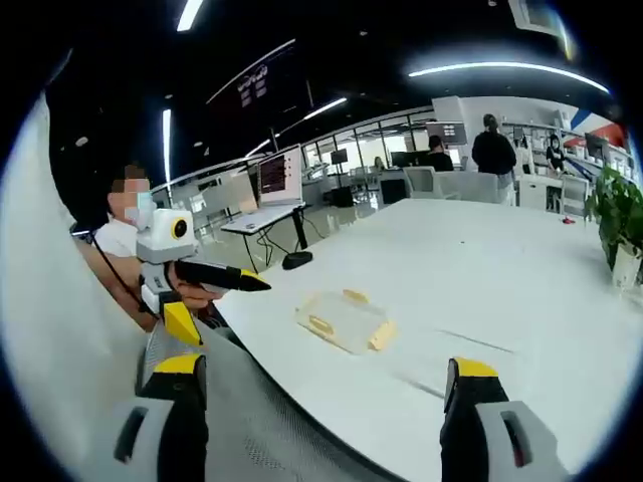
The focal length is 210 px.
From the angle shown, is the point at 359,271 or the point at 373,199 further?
the point at 373,199

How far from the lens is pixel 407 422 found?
17.4 centimetres

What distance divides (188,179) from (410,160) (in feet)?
17.673

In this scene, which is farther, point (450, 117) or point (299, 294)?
point (450, 117)

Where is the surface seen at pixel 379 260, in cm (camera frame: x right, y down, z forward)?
(15.3, 1.3, 56.1)

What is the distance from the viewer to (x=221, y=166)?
4581mm

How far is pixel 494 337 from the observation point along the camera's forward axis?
0.754 ft

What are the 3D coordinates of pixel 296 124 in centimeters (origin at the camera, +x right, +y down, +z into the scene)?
(-68.5, -349.9, 479.9)

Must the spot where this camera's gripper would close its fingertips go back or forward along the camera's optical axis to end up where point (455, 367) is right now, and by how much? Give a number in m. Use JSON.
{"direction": "back", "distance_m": 0.049}

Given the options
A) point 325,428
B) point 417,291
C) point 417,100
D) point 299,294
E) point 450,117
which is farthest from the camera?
point 417,100

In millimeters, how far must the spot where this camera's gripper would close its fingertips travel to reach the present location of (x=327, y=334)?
236

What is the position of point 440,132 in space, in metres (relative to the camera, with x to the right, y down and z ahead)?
(1.652, -1.740, 2.257)

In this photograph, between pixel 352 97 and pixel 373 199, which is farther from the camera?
pixel 373 199

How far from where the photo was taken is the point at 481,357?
0.211 m

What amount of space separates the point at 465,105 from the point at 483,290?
207.80 inches

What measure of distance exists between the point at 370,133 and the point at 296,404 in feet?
19.211

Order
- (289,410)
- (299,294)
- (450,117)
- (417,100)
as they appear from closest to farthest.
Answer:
1. (289,410)
2. (299,294)
3. (450,117)
4. (417,100)

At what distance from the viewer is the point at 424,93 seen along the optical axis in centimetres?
343.1

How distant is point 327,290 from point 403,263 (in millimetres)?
207

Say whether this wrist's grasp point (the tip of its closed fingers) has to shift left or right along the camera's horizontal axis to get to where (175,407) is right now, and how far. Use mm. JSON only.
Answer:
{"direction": "left", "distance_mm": 66}

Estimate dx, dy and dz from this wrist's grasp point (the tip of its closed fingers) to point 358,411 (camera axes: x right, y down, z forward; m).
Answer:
(0.032, 0.137, 0.080)

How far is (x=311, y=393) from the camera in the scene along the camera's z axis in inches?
9.77

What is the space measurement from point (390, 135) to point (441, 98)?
176.0 cm

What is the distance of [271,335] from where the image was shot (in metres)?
0.380

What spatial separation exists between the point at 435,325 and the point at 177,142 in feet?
15.884

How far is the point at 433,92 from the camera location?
10.858ft

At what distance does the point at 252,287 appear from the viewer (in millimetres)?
233
